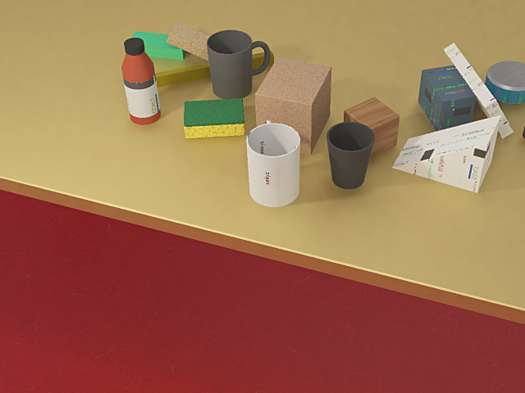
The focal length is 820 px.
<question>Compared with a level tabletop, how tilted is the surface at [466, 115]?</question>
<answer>Approximately 90°.</answer>
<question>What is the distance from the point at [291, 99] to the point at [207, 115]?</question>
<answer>Approximately 16 centimeters.</answer>
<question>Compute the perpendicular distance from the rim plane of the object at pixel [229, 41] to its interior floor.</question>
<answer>Approximately 9 centimeters.</answer>
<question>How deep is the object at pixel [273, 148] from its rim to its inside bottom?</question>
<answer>Approximately 9 centimeters.</answer>
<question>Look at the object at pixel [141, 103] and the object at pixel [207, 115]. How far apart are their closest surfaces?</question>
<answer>Approximately 4 centimeters.</answer>
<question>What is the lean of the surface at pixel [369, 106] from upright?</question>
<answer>Approximately 90°.</answer>
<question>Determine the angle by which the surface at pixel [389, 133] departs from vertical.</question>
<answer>Approximately 0°.</answer>
